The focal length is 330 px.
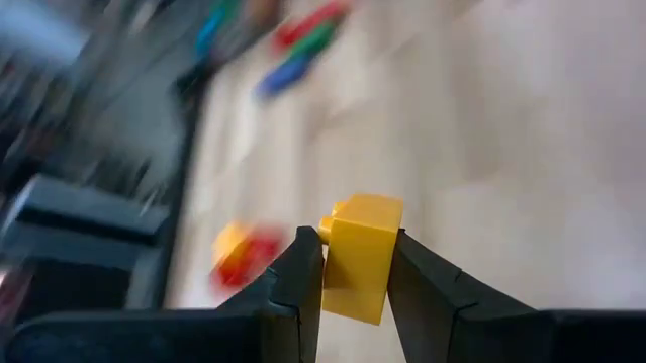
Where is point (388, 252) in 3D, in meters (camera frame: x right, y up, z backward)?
(0.019, -0.020, -0.093)

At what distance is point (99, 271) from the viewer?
7.181 ft

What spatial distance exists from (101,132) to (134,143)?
1.132 metres

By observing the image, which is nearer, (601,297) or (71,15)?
(601,297)

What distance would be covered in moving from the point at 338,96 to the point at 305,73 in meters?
0.072

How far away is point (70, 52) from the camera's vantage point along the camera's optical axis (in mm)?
4480

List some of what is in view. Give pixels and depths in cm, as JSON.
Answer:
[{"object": "small yellow block", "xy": [360, 256], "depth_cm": 9.3}]

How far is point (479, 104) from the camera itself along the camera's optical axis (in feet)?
0.810

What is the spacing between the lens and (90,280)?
2140 mm

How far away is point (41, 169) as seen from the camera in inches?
112.08

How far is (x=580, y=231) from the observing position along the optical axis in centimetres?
18.3

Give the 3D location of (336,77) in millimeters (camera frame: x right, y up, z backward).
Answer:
(15, 115, -362)

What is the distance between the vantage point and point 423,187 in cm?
25.3

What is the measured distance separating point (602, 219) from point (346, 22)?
319mm

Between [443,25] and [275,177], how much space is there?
0.737 ft

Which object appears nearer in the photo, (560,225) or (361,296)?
(361,296)

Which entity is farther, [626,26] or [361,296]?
[626,26]

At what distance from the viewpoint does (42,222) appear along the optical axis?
92.8 cm
